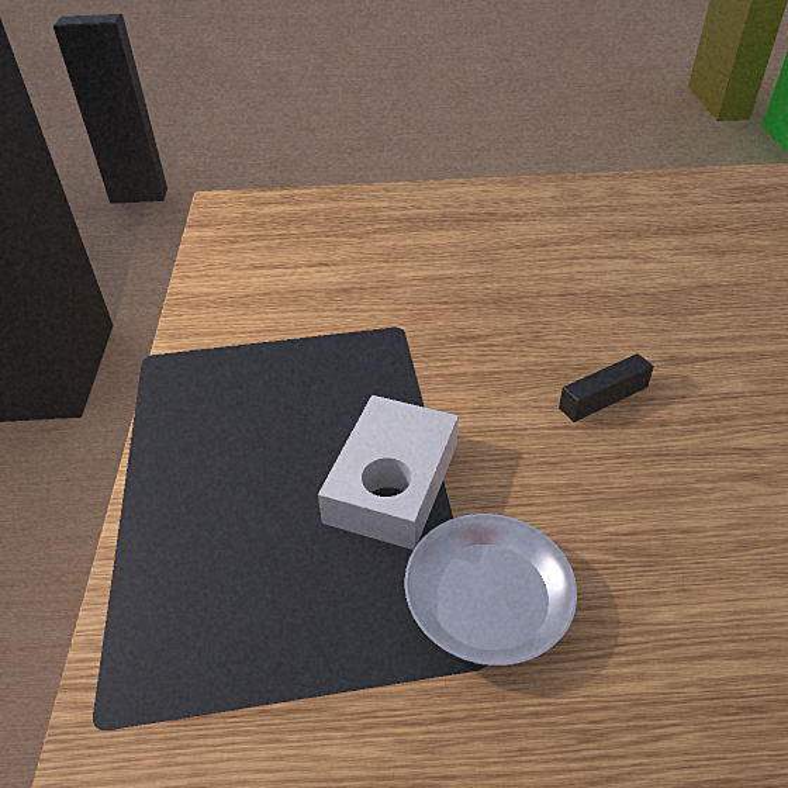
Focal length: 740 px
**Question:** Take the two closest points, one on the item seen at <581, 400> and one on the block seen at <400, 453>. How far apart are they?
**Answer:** 10.5 cm

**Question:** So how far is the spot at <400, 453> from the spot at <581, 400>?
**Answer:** 17.4 cm

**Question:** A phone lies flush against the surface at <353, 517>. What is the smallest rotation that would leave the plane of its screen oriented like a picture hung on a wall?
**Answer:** 0°

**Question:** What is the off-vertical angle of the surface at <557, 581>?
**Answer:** 52°

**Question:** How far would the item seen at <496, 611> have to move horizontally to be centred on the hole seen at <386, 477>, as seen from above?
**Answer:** 11.2 cm

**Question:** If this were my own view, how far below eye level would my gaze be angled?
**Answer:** 44°

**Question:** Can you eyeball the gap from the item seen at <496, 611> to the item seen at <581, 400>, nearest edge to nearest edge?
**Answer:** 13.6 cm

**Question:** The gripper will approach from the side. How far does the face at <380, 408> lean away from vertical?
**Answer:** 90°

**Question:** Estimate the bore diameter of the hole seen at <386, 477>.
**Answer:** 3.9 cm

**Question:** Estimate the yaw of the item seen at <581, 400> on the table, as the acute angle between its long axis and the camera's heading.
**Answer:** 61°

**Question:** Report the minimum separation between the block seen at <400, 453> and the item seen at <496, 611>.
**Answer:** 0.6 cm

